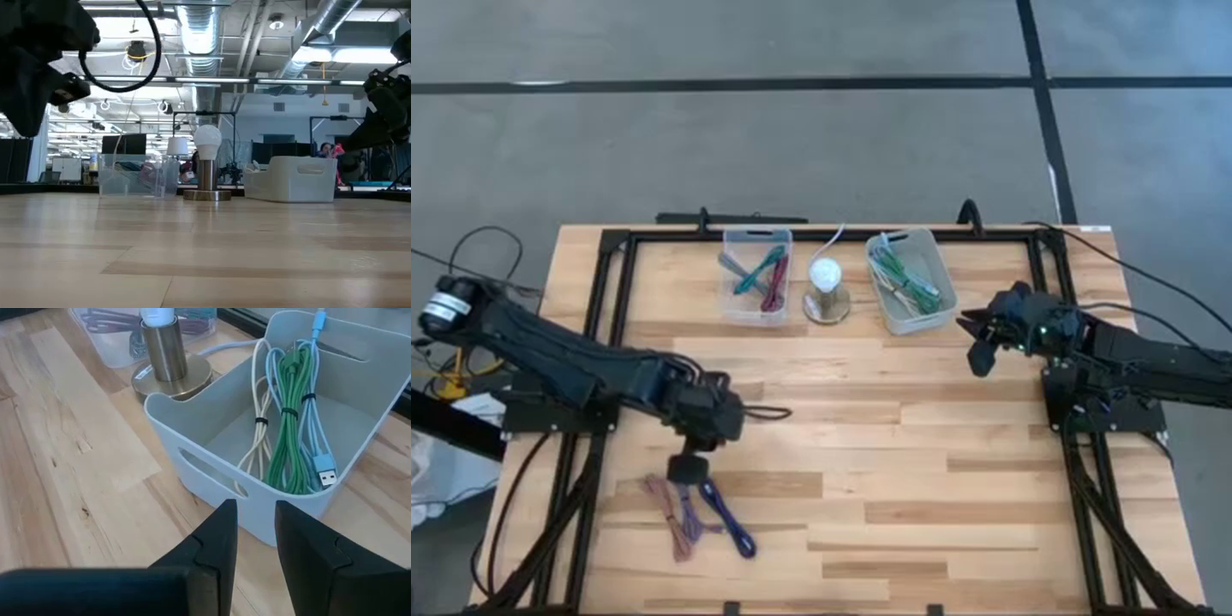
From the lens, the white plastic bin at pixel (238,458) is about 26 centimetres away.
